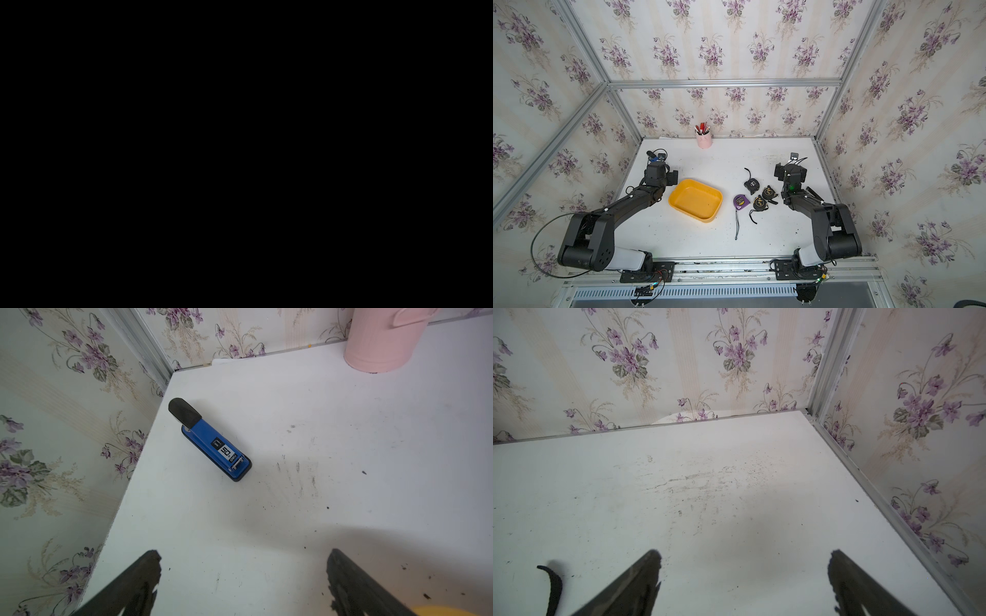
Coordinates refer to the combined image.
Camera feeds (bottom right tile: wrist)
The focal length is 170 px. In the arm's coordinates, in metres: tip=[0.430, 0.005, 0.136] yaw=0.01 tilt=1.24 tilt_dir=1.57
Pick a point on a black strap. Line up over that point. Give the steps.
Black strap: at (553, 584)
Going straight down, the gripper lands at: (738, 601)
Gap right in the image ≈ -0.210 m
Gap up in the image ≈ 0.011 m
Image right, in the arm's axes = (cos(yaw), sin(yaw)) = (cos(0.01), sin(0.01)) = (1.000, 0.010)
Image up, in the arm's axes = (-sin(yaw), cos(yaw)) = (-0.010, 1.000)
Move = gap right × image right + gap up × image up = -0.210 × (1.000, 0.010) + 0.011 × (-0.010, 1.000) = (-0.210, 0.009) m
New position = tip + move = (0.430, 0.005) + (-0.210, 0.009) = (0.220, 0.014) m
Length of the move = √((-0.210)² + 0.009²) = 0.210 m
Lined up to begin with (within 0.02 m)? 0.210 ≥ 0.02, so no
